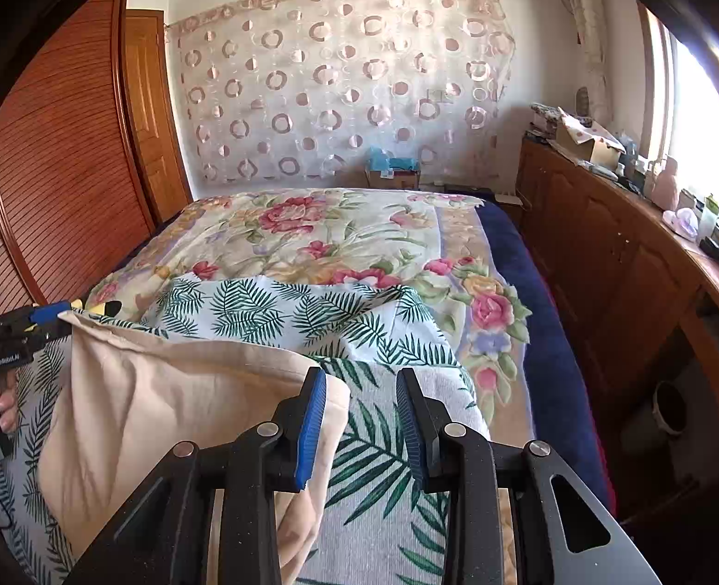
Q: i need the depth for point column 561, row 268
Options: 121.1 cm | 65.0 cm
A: 121.1 cm
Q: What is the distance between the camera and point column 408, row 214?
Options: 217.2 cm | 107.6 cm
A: 107.6 cm
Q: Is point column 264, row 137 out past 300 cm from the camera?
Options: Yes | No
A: No
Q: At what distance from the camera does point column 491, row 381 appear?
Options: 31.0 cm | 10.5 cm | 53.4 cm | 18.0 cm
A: 53.4 cm
